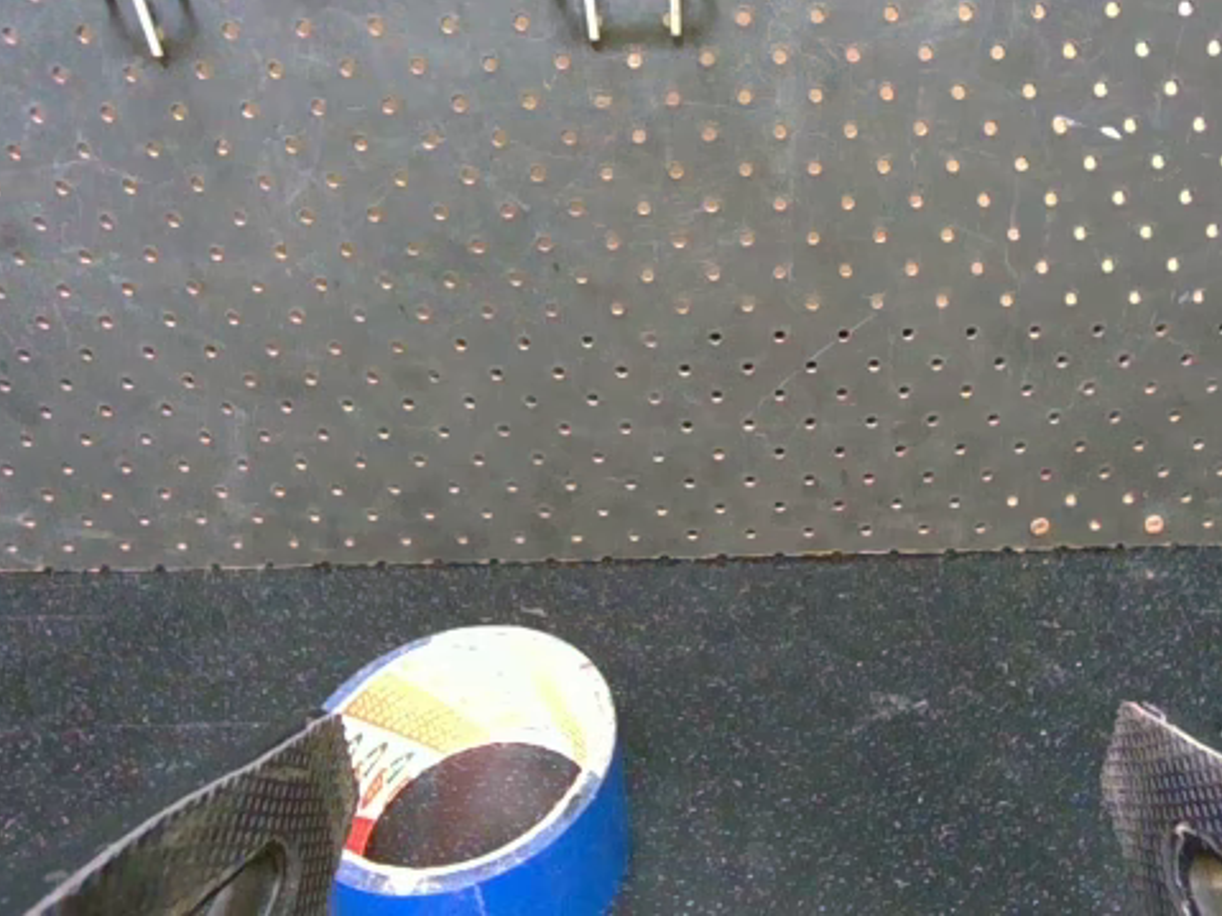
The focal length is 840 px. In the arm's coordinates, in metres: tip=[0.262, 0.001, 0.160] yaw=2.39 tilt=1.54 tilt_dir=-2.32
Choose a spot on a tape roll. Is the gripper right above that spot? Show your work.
Tape roll: pixel (483, 697)
Spot straight below the gripper: below the picture
Error right in the picture ≈ -0.091 m
Error up in the picture ≈ 0.134 m
Picture right, in the arm's axes = (cos(yaw), sin(yaw)) = (cos(2.39), sin(2.39)) = (-0.731, 0.683)
Picture up, in the arm's axes = (-sin(yaw), cos(yaw)) = (-0.683, -0.731)
Move = error right × picture right + error up × picture up = -0.091 × (-0.731, 0.683) + 0.134 × (-0.683, -0.731) = (-0.025, -0.160) m
New position = tip + move = (0.262, 0.001) + (-0.025, -0.160) = (0.237, -0.159) m
Distance to move = √((-0.025)² + (-0.160)²) = 0.162 m
Lined up (within 0.02 m)? 0.162 ≥ 0.02, so no
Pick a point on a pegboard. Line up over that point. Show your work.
Pegboard: pixel (419, 281)
Spot straight below the gripper: below the picture
Error right in the picture ≈ -0.130 m
Error up in the picture ≈ 0.251 m
Picture right, in the arm's axes = (cos(yaw), sin(yaw)) = (cos(2.39), sin(2.39)) = (-0.731, 0.683)
Picture up, in the arm's axes = (-sin(yaw), cos(yaw)) = (-0.683, -0.731)
Move = error right × picture right + error up × picture up = -0.130 × (-0.731, 0.683) + 0.251 × (-0.683, -0.731) = (-0.076, -0.272) m
New position = tip + move = (0.262, 0.001) + (-0.076, -0.272) = (0.186, -0.271) m
Distance to move = √((-0.076)² + (-0.272)²) = 0.282 m
Already lined up (within 0.02 m)? 0.282 ≥ 0.02, so no
